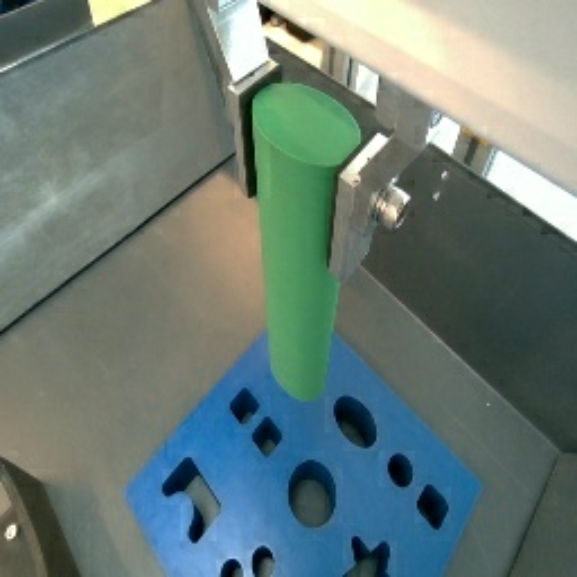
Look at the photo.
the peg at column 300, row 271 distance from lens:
14.5 cm
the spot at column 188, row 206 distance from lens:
55.3 cm
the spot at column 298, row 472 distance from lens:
33.6 cm
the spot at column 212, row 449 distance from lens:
33.1 cm
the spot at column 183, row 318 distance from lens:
45.7 cm
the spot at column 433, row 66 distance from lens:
7.3 cm
